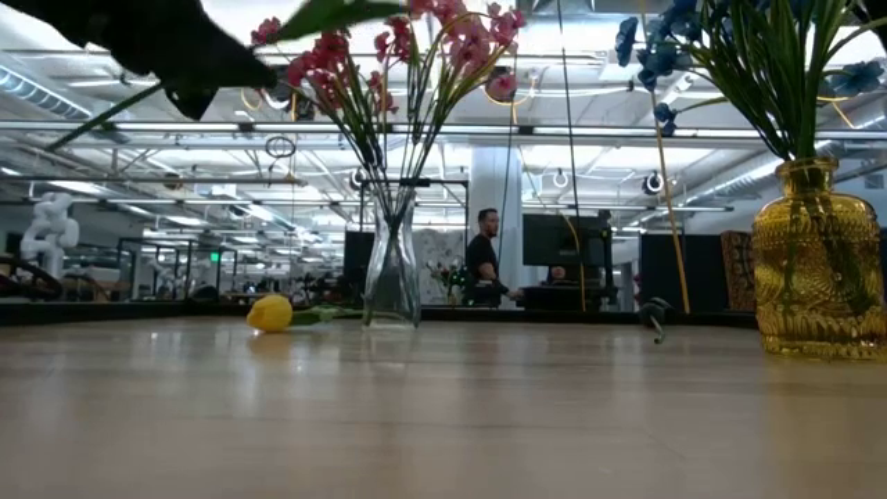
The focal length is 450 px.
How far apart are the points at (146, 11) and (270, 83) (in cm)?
7.9
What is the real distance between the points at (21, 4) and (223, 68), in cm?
13.4
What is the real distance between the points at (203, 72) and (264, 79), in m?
0.038
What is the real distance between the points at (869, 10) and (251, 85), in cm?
49.5
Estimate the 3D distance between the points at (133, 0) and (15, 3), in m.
0.095
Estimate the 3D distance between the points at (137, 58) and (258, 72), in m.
0.091
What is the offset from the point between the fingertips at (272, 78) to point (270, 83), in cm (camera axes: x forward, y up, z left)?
0.0, -0.4, 0.1
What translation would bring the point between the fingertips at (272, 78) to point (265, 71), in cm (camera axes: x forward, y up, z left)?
-0.5, 0.3, 0.3
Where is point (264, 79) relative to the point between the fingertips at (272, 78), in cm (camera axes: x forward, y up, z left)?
-0.6, -0.3, 0.4
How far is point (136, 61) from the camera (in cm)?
32.0
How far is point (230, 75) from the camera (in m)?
0.305
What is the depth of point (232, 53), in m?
0.304
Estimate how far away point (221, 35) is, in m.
0.301
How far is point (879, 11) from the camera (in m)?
0.367
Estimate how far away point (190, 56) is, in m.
0.293
